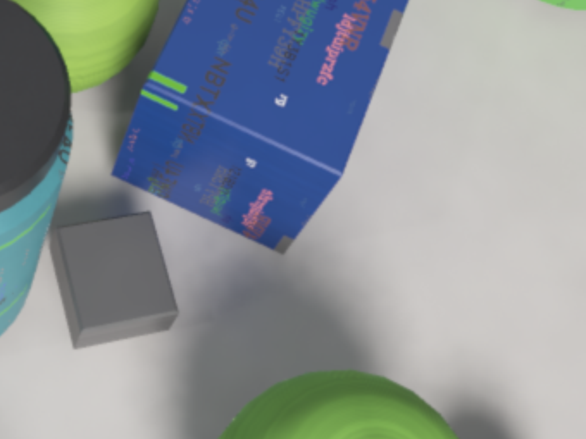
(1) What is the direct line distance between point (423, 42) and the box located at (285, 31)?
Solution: 4.4 inches
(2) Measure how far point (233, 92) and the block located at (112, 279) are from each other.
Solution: 2.9 inches
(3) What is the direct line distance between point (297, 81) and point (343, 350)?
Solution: 3.9 inches
